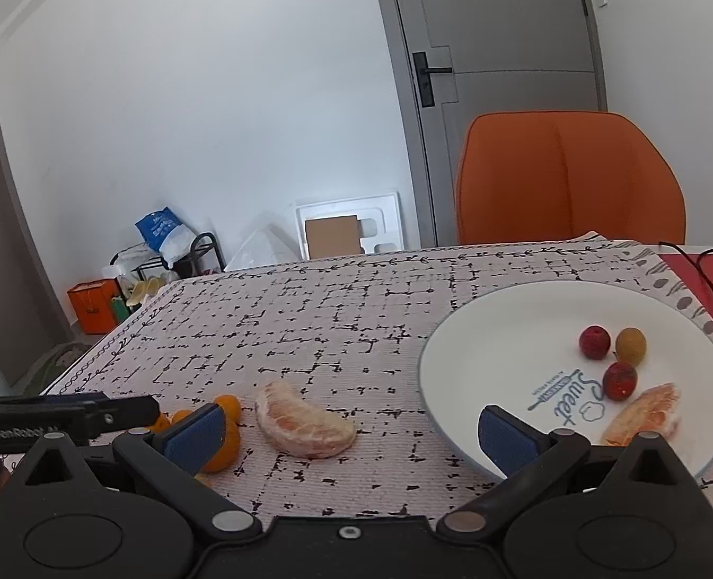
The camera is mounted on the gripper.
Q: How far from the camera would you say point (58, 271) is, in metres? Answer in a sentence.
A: The depth is 2.21 metres.
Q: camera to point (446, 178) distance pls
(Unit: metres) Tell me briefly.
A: Maybe 1.60 metres.
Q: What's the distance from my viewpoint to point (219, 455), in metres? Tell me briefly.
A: Close to 0.22 metres.
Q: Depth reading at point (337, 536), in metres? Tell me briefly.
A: Around 0.05 metres.
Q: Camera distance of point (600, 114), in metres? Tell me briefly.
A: 0.65 metres, roughly.
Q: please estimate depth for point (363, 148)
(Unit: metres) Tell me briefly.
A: Estimated at 1.62 metres.
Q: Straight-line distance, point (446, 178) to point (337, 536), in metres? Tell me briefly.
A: 1.67 metres
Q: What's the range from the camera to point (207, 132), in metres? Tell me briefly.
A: Estimated at 1.70 metres.
